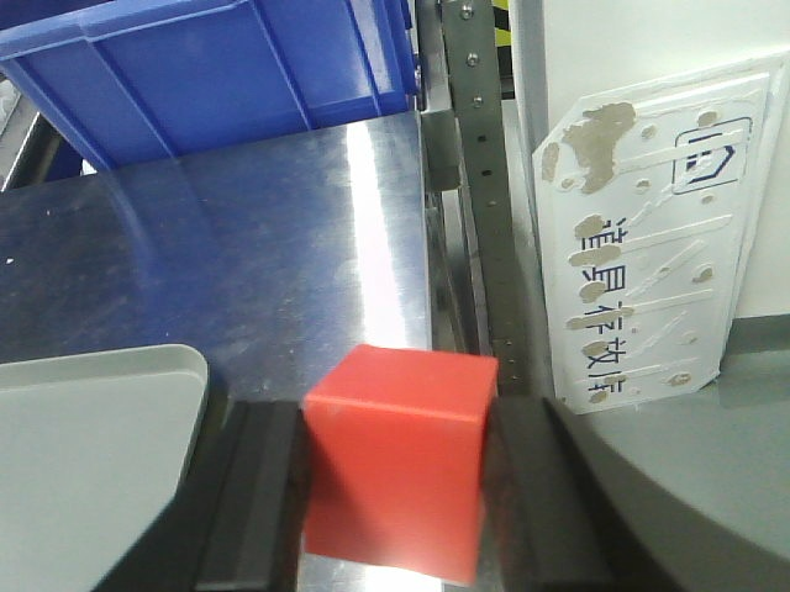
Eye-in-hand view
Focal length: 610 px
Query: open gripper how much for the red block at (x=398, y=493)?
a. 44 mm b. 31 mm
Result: b.
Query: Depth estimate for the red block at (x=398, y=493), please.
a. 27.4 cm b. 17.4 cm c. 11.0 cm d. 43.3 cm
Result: c.
